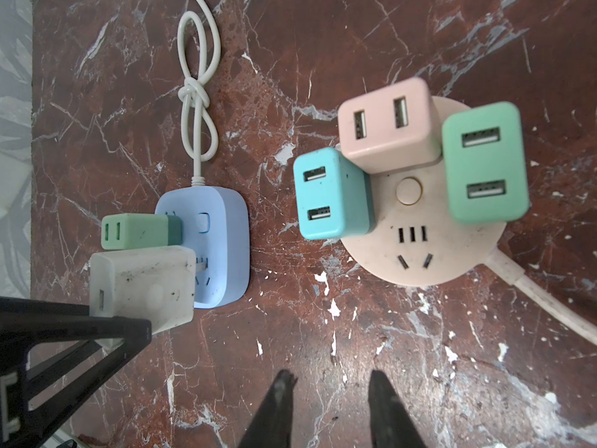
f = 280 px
[request] I need to know which of the green adapter at (481, 132) and the blue power strip at (210, 209) is farther from the camera.
[reply] blue power strip
[request] What would the green adapter at (481, 132) measure tip to tip (inches)?
[reply] 1.6
